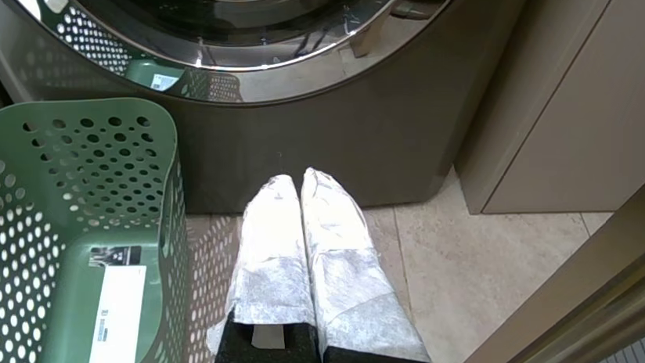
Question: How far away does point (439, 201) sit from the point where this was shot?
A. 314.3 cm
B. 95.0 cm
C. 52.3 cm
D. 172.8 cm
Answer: B.

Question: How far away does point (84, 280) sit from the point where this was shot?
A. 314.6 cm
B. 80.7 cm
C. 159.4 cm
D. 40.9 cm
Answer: B.

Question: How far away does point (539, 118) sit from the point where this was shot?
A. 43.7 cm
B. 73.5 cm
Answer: B.

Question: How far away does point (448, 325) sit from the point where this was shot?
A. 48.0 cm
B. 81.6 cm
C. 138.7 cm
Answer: B.

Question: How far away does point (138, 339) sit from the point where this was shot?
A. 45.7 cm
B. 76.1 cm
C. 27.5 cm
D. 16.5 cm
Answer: B.

